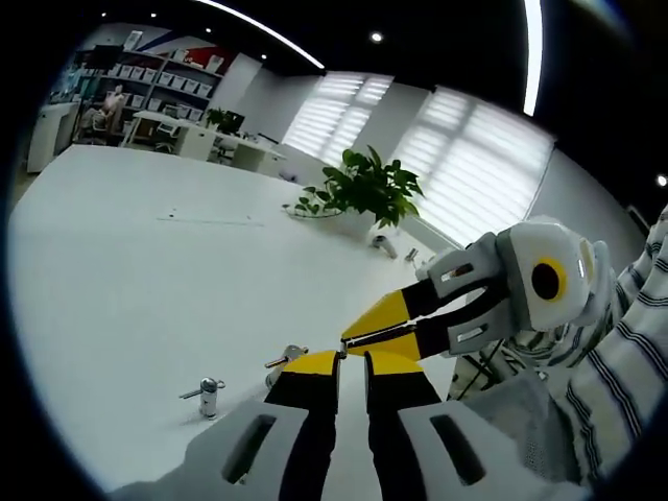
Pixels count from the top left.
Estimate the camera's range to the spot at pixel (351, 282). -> 52 centimeters.
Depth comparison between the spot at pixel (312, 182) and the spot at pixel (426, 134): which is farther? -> The spot at pixel (312, 182).
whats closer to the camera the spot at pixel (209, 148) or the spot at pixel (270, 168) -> The spot at pixel (209, 148).
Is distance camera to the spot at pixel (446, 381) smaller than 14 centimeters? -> No.
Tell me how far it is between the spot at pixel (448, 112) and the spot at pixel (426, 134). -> 44 centimeters.
